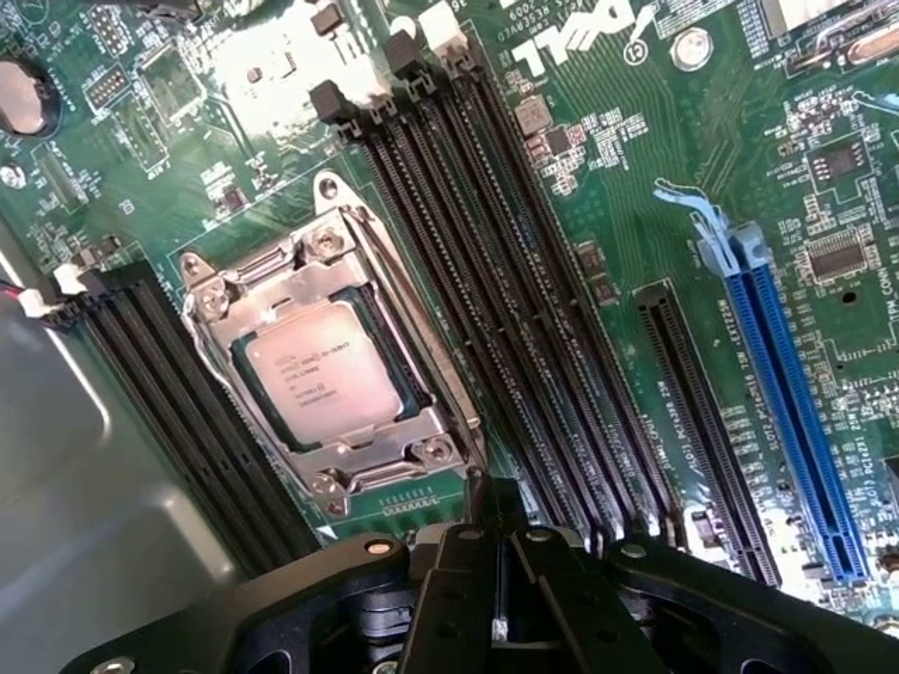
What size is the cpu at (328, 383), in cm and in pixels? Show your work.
Real size: about 4.1 cm
Edges: (289, 315), (356, 431)
Size in the image = sqrt((356 - 289)^2 + (431 - 315)^2) = 134 px
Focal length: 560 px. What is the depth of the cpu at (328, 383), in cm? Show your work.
Distance = focal length * real size / size in the image = 560 * 4.1 / 134 = 17.1 cm
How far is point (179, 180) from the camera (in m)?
0.167
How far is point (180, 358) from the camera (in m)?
0.188
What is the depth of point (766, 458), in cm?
14.8
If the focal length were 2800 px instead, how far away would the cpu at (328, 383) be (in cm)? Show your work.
Distance = focal length * real size / size in the image = 2800 * 4.1 / 134 = 85.7 cm
